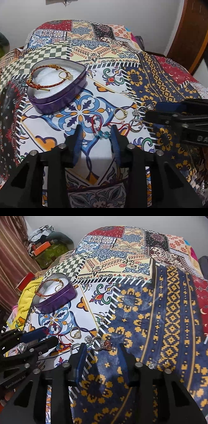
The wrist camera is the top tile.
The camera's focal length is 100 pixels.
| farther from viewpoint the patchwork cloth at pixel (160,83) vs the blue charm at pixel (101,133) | the patchwork cloth |
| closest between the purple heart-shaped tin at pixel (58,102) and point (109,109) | the purple heart-shaped tin at pixel (58,102) |
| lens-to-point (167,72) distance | 24 centimeters |
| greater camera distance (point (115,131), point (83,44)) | point (83,44) |
